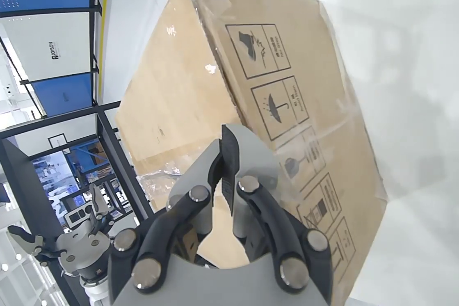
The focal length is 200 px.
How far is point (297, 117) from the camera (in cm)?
14.4
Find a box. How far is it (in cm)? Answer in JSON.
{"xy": [269, 85], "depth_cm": 13.2}
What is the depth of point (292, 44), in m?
0.16
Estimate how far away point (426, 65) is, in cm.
15.8
